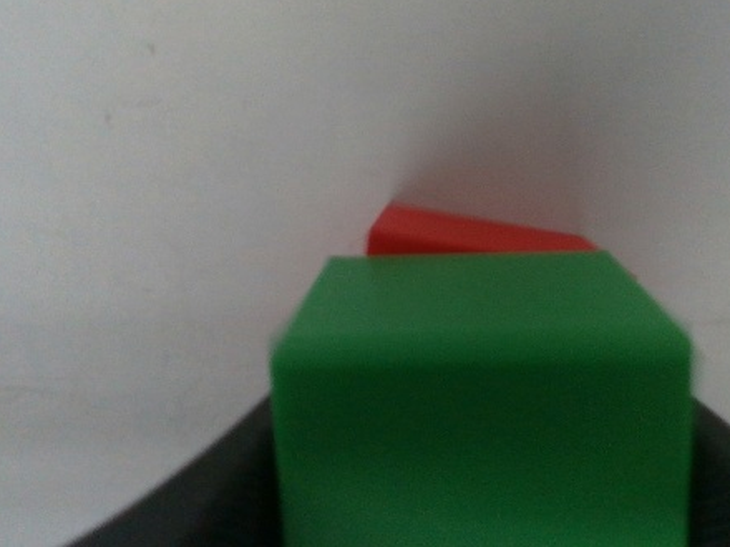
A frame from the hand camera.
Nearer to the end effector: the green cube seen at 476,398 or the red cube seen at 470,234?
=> green cube
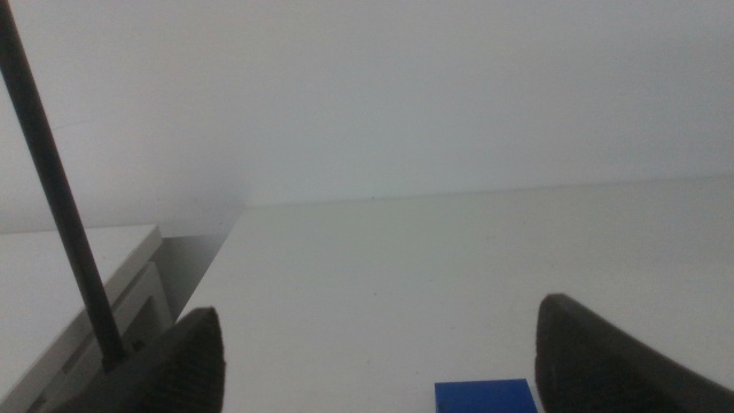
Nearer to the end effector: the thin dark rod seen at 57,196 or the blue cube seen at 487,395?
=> blue cube
